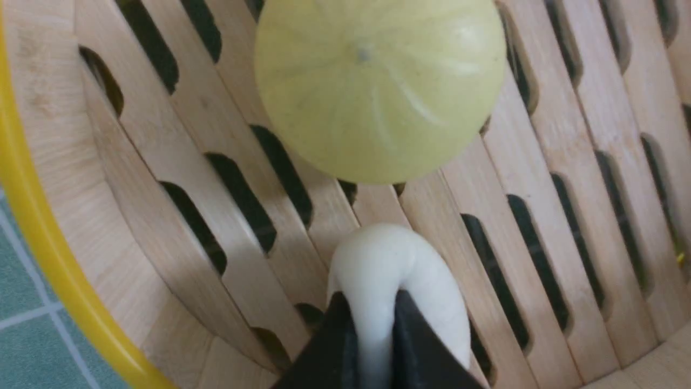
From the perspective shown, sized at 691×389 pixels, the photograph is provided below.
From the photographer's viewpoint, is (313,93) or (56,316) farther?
(56,316)

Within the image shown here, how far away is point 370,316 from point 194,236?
60 millimetres

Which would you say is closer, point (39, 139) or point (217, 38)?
point (39, 139)

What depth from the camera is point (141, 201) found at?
0.416 ft

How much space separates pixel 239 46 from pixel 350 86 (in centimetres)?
4.0

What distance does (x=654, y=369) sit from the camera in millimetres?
159

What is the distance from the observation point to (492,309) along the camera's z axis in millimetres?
154

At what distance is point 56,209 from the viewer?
96mm

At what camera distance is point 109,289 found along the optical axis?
0.106 meters

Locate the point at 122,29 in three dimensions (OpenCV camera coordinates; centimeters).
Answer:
(-5.4, -4.1, 11.8)

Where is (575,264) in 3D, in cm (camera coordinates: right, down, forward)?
(7.1, 2.0, 15.3)

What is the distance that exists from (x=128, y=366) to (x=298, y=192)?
6.0 centimetres

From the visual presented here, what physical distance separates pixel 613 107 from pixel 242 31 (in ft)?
0.348

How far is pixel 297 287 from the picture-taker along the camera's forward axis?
0.141 m

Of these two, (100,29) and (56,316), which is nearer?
(100,29)

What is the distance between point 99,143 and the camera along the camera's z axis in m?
0.121

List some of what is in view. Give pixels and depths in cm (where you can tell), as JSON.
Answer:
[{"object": "cream-white bun", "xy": [388, 260]}, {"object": "yellow bun", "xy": [378, 86], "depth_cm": 9.7}]

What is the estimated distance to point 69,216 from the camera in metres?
0.100
